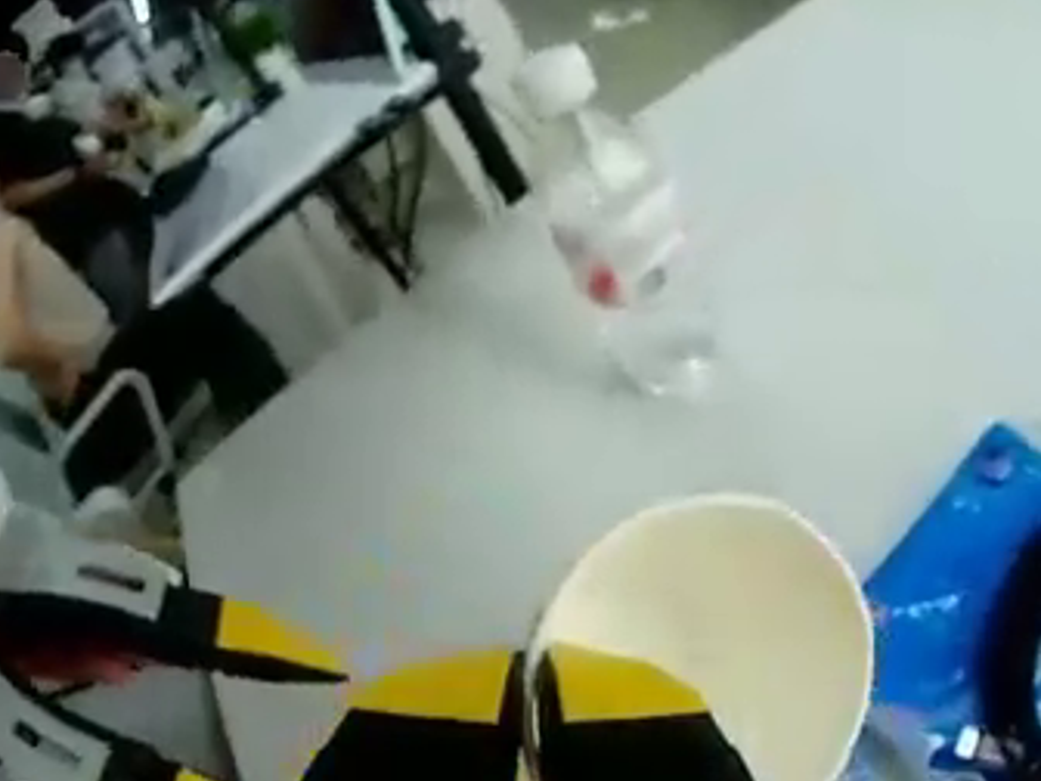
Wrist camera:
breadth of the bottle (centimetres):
5.5
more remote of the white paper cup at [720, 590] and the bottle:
bottle
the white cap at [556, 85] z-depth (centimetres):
24.1
